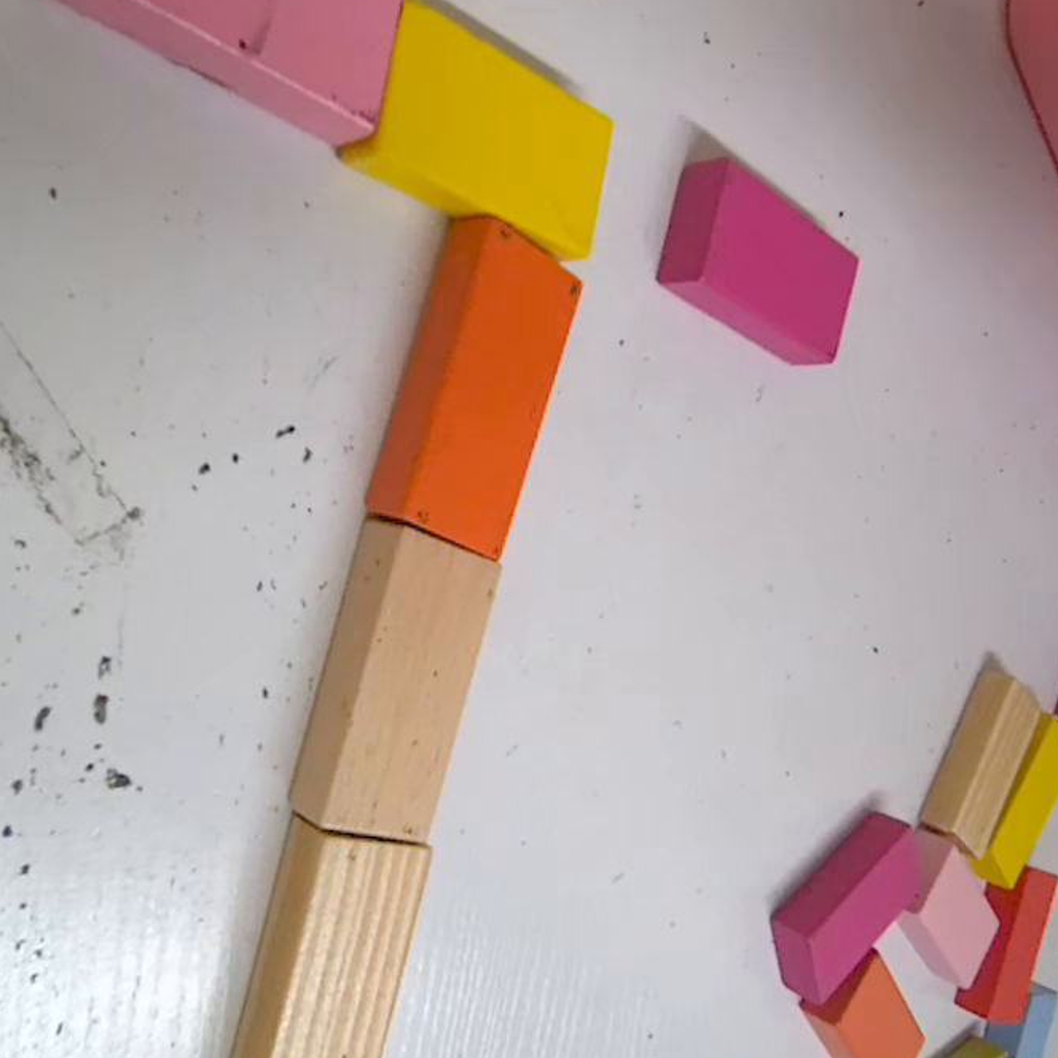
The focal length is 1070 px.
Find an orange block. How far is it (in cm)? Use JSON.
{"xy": [481, 368], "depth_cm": 21.8}
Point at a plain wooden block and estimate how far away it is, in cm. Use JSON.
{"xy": [386, 714], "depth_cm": 21.8}
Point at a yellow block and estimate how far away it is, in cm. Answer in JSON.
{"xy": [481, 142], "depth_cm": 21.0}
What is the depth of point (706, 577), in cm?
29.3
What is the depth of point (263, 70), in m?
0.18
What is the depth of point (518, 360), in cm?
22.4
